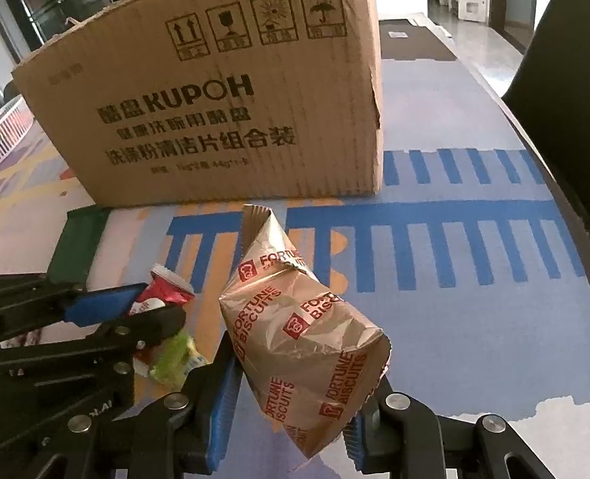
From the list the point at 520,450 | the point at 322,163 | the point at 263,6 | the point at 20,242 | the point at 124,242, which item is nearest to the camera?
the point at 520,450

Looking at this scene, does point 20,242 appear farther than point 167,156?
Yes

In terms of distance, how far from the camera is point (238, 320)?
0.300ft

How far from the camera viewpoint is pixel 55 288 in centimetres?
13.7

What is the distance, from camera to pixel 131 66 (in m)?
0.140

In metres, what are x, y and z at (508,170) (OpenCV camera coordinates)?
(0.158, -0.052, 0.204)

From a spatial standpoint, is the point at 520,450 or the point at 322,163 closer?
the point at 520,450

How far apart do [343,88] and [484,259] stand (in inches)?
4.77

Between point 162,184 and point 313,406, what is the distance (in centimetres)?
18.9

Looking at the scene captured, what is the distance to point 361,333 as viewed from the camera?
0.074 meters

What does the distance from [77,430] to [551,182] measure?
0.956 feet

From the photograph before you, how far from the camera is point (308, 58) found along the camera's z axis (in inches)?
5.24

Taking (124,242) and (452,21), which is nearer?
(124,242)

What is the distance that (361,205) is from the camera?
20.6cm

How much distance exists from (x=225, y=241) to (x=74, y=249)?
0.133m

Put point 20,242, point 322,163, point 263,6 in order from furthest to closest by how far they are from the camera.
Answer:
point 20,242 > point 322,163 > point 263,6

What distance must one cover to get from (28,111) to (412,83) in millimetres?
753

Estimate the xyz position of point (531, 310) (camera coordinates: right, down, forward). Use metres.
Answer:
(0.129, 0.037, 0.142)

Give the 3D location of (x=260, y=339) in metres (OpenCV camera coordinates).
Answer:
(-0.009, 0.027, 0.085)

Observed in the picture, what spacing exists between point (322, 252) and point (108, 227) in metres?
0.177

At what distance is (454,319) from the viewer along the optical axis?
0.150 metres

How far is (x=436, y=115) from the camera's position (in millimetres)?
255

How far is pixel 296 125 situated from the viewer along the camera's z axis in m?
0.166
